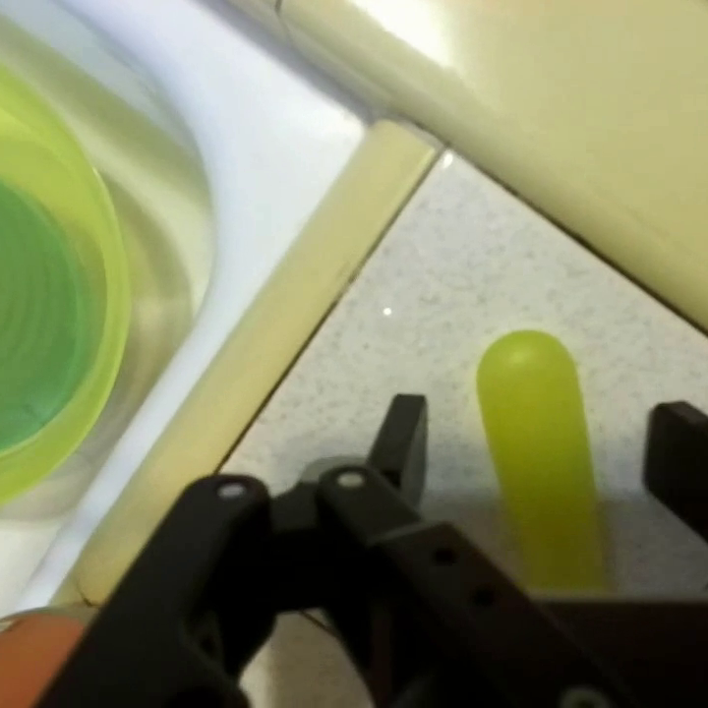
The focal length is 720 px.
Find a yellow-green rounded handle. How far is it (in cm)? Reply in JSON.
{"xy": [539, 442], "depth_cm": 16.3}
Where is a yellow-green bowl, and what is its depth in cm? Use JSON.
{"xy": [101, 325], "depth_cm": 28.8}
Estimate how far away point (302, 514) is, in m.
0.120
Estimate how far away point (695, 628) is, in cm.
9.0
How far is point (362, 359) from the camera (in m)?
0.164
